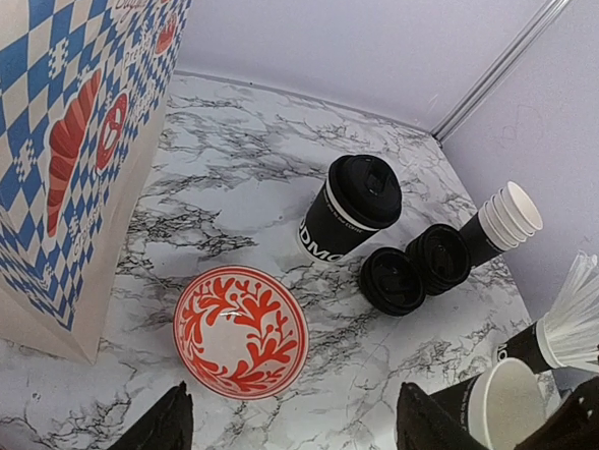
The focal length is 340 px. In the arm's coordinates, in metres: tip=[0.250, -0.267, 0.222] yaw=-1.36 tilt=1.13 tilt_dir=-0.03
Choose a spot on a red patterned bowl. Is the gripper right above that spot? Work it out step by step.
Red patterned bowl: pixel (240, 328)
Going straight down, the gripper lands at: (184, 428)
Gap right in the image: about 0.041 m
Gap up in the image: about 0.097 m
Image right, in the arm's axes = (cos(yaw), sin(yaw)) = (cos(-1.36), sin(-1.36)) = (0.209, -0.978)
Image up, in the arm's axes = (-sin(yaw), cos(yaw)) = (0.978, 0.209)
Move = gap right * image right + gap up * image up = 0.041 * (0.209, -0.978) + 0.097 * (0.978, 0.209) = (0.103, -0.020) m
Goal = tip + move = (0.250, -0.267) + (0.103, -0.020) = (0.353, -0.287) m
Length of the move = sqrt(0.103^2 + (-0.020)^2) = 0.105 m
Lined up (within 0.02 m)? 0.105 >= 0.02, so no
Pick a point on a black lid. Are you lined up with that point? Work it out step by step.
Black lid: pixel (362, 180)
Going straight down, the gripper lands at: (184, 428)
Gap right in the image: about 0.124 m
Gap up in the image: about 0.224 m
Image right, in the arm's axes = (cos(yaw), sin(yaw)) = (cos(-1.36), sin(-1.36)) = (0.209, -0.978)
Image up, in the arm's axes = (-sin(yaw), cos(yaw)) = (0.978, 0.209)
Move = gap right * image right + gap up * image up = 0.124 * (0.209, -0.978) + 0.224 * (0.978, 0.209) = (0.245, -0.074) m
Goal = tip + move = (0.250, -0.267) + (0.245, -0.074) = (0.495, -0.341) m
Length of the move = sqrt(0.245^2 + (-0.074)^2) = 0.256 m
Lined up (within 0.02 m)? 0.256 >= 0.02, so no
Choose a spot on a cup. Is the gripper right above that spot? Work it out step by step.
Cup: pixel (358, 203)
Going straight down, the gripper lands at: (184, 428)
Gap right in the image: about 0.119 m
Gap up in the image: about 0.198 m
Image right, in the arm's axes = (cos(yaw), sin(yaw)) = (cos(-1.36), sin(-1.36)) = (0.209, -0.978)
Image up, in the arm's axes = (-sin(yaw), cos(yaw)) = (0.978, 0.209)
Move = gap right * image right + gap up * image up = 0.119 * (0.209, -0.978) + 0.198 * (0.978, 0.209) = (0.219, -0.075) m
Goal = tip + move = (0.250, -0.267) + (0.219, -0.075) = (0.469, -0.342) m
Length of the move = sqrt(0.219^2 + (-0.075)^2) = 0.231 m
Lined up (within 0.02 m)? 0.231 >= 0.02, so no
